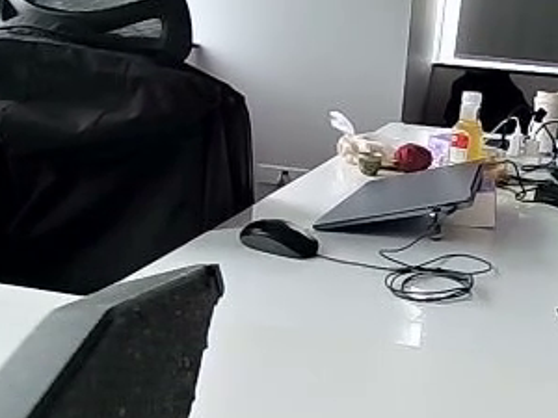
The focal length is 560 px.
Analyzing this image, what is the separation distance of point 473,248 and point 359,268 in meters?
0.188

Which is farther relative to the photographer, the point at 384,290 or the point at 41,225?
the point at 41,225

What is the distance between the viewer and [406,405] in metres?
0.413

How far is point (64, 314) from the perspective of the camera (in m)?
0.077

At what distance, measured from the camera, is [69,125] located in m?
0.754

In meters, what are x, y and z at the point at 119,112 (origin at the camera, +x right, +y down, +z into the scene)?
(-0.191, -0.118, 0.757)

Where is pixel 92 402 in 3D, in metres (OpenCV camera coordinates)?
(-0.020, 0.022, 0.067)

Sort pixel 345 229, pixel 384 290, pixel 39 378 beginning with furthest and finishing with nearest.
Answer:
pixel 345 229 → pixel 384 290 → pixel 39 378

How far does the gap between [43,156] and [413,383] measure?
55.7cm

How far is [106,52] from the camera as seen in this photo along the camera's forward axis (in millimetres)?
783

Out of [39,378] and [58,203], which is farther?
[58,203]

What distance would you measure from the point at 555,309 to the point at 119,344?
0.598 m

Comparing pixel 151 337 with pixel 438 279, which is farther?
pixel 438 279

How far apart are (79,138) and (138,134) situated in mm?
67

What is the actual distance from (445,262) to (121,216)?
44.1cm

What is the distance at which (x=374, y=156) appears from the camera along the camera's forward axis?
1.176 metres

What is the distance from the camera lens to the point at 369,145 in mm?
1234

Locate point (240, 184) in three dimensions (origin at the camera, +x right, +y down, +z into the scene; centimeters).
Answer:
(-5.5, -3.6, 89.1)

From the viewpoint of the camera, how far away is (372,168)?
1.174 meters

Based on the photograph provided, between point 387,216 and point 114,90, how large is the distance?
38.4 centimetres

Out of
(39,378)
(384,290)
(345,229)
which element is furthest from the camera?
(345,229)

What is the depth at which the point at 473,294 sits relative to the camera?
1.994 ft

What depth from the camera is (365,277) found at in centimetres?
65.2
